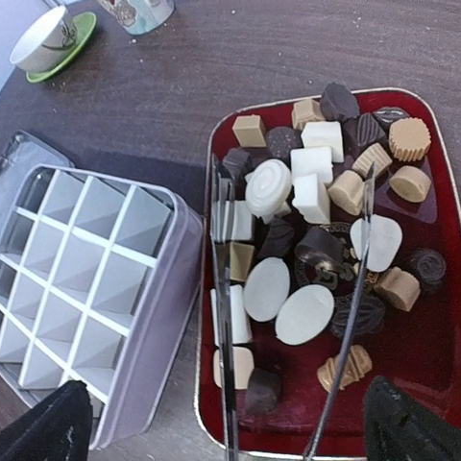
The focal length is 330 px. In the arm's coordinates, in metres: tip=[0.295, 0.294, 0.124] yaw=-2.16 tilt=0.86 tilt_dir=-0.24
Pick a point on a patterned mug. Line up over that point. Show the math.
Patterned mug: pixel (140, 16)
Spot straight below the gripper: (290, 376)
Offset right in the image ≈ -0.132 m
Offset up in the image ≈ 0.389 m
Image right, in the arm's axes = (cos(yaw), sin(yaw)) = (cos(-2.16), sin(-2.16)) = (-0.556, -0.831)
Image up, in the arm's axes = (-sin(yaw), cos(yaw)) = (0.831, -0.556)
Move = offset right × image right + offset up × image up = -0.132 × (-0.556, -0.831) + 0.389 × (0.831, -0.556) = (0.397, -0.107) m
Goal = tip + move = (0.295, 0.294) + (0.397, -0.107) = (0.692, 0.187) m
Distance to move = √(0.397² + (-0.107)²) = 0.411 m
Already lined up (within 0.02 m)? 0.411 ≥ 0.02, so no
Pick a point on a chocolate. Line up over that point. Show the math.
Chocolate: pixel (425, 264)
Spot straight below the gripper: (290, 376)
Offset right in the image ≈ 0.088 m
Offset up in the image ≈ 0.055 m
Image right, in the arm's axes = (cos(yaw), sin(yaw)) = (cos(-2.16), sin(-2.16)) = (-0.556, -0.831)
Image up, in the arm's axes = (-sin(yaw), cos(yaw)) = (0.831, -0.556)
Move = offset right × image right + offset up × image up = 0.088 × (-0.556, -0.831) + 0.055 × (0.831, -0.556) = (-0.003, -0.104) m
Goal = tip + move = (0.295, 0.294) + (-0.003, -0.104) = (0.292, 0.190) m
Distance to move = √((-0.003)² + (-0.104)²) = 0.104 m
Already lined up (within 0.02 m)? 0.104 ≥ 0.02, so no
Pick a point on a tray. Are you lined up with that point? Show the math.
Tray: pixel (67, 327)
Spot straight below the gripper: (290, 376)
Offset right in the image ≈ -0.159 m
Offset up in the image ≈ 0.031 m
Image right, in the arm's axes = (cos(yaw), sin(yaw)) = (cos(-2.16), sin(-2.16)) = (-0.556, -0.831)
Image up, in the arm's axes = (-sin(yaw), cos(yaw)) = (0.831, -0.556)
Move = offset right × image right + offset up × image up = -0.159 × (-0.556, -0.831) + 0.031 × (0.831, -0.556) = (0.114, 0.115) m
Goal = tip + move = (0.295, 0.294) + (0.114, 0.115) = (0.409, 0.409) m
Distance to move = √(0.114² + 0.115²) = 0.162 m
Lined up (within 0.02 m)? 0.162 ≥ 0.02, so no
